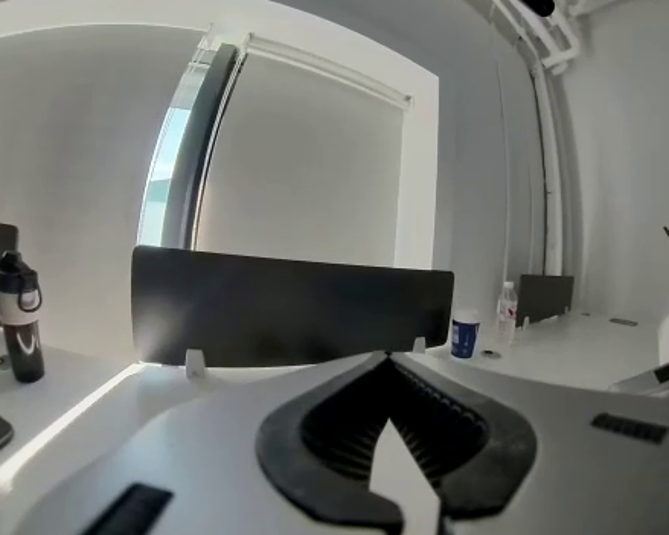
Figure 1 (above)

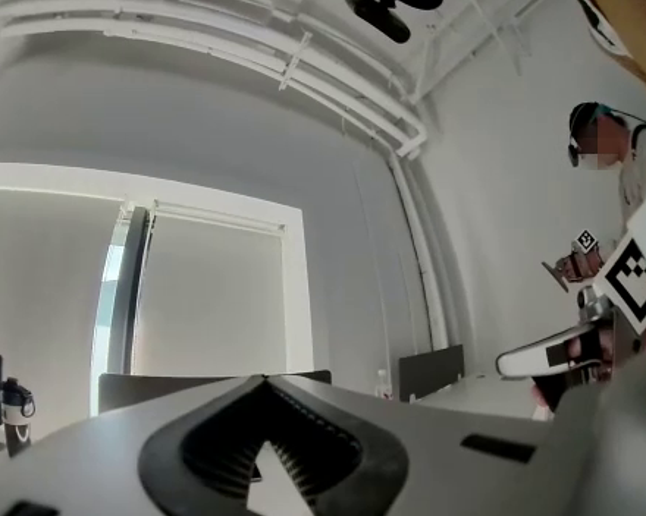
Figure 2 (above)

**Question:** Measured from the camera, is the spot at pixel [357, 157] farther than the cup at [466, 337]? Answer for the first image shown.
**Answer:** Yes

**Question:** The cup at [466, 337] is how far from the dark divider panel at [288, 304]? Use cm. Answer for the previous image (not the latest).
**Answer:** 46.9 cm

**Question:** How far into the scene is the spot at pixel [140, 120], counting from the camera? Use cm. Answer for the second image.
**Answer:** 74.8 cm

